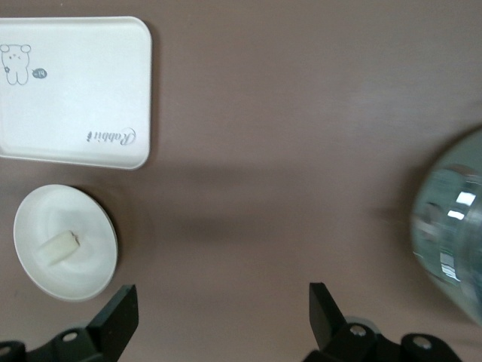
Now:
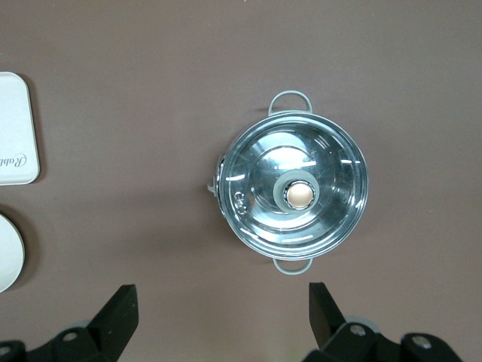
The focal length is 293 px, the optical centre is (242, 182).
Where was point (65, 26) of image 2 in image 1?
out of view
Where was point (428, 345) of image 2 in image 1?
on the gripper
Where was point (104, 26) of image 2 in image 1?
out of view
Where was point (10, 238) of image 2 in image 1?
[104, 234]
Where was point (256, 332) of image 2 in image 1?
out of view
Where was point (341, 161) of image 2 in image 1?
out of view
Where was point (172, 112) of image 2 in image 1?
[350, 92]
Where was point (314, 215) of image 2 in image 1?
out of view
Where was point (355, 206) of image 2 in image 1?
out of view
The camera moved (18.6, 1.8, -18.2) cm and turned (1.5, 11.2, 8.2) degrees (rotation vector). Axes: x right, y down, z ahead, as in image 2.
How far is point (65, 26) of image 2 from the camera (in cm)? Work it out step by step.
In image 1: out of view, so can't triangulate
Depth: about 55.8 cm
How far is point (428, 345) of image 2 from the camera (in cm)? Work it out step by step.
In image 1: it moves with the camera, so can't triangulate
Depth: about 9.2 cm
